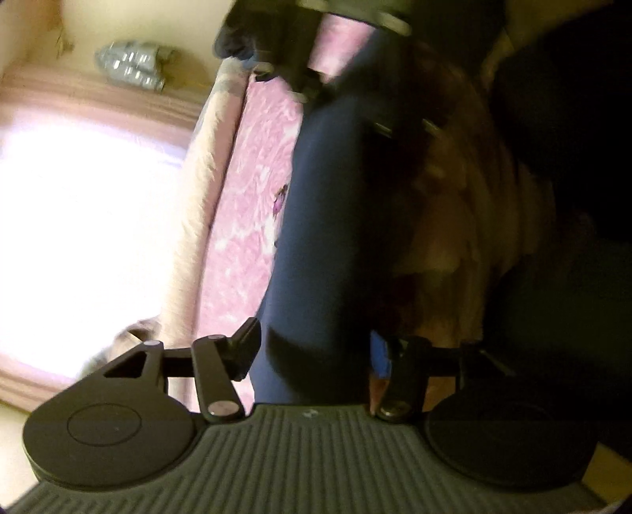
| the pink floral bedcover near (245, 222) distance from viewpoint | 57.9 cm. |
| depth reading for the spot at (210, 259) | 80.4 cm. |
| depth at the spot at (232, 129) | 95.1 cm. |
